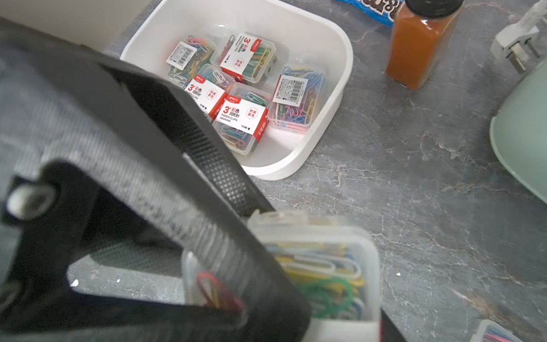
Seen from the camera, which is farther off, pixel [351, 253] or pixel [482, 242]?

pixel [482, 242]

how far apart pixel [359, 34] and pixel [296, 85]
In millimetres, please.

about 108 millimetres

Any idea how far pixel [351, 253] is from pixel [482, 242]? In millimetres, please.

about 241 millimetres

Compare the depth of pixel [410, 309] and pixel [359, 34]. Which is farther?

pixel [359, 34]

From this vantage point, how far off is pixel [260, 283]? In millimetres, please.

about 65 millimetres

